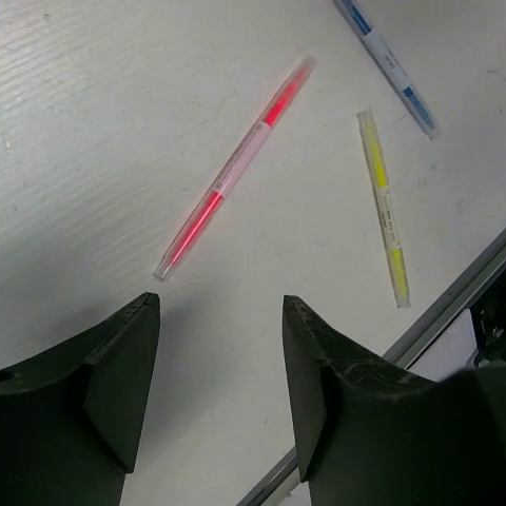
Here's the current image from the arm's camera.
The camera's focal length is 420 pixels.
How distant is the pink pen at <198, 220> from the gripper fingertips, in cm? The gap from the gripper tips to the pink pen at <198, 220> is around 8.2 centimetres.
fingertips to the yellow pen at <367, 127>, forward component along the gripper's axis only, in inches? The yellow pen at <367, 127> lies ahead of the gripper tips, along the gripper axis, by 6.2 inches.
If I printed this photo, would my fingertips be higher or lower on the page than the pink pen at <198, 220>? The fingertips are lower in the photo.
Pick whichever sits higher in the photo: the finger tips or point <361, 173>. In the photo, point <361, 173> appears higher than the finger tips.
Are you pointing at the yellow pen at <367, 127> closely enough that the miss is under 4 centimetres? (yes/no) No.
